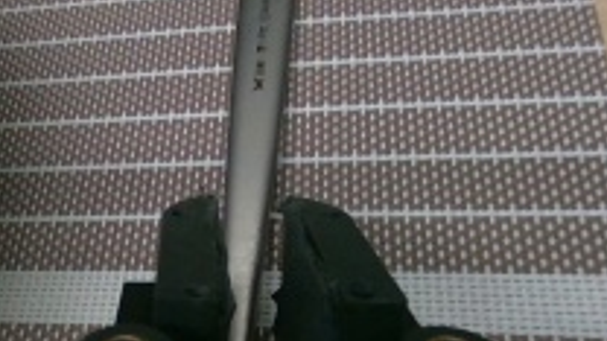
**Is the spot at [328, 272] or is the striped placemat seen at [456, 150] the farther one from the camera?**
I'd go with the striped placemat seen at [456, 150].

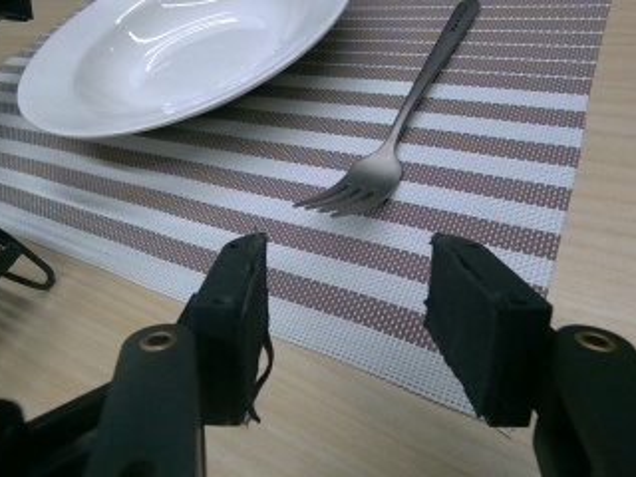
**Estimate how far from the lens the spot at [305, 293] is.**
It's about 16.3 centimeters away.

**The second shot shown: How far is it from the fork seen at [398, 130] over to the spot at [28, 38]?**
I'd say 39.6 centimeters.

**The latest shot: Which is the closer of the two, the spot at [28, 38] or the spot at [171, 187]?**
The spot at [171, 187] is the nearer one.

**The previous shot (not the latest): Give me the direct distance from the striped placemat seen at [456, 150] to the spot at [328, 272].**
Straight line: 6.4 centimeters.

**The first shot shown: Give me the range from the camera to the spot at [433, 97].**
Approximately 14.1 centimeters.

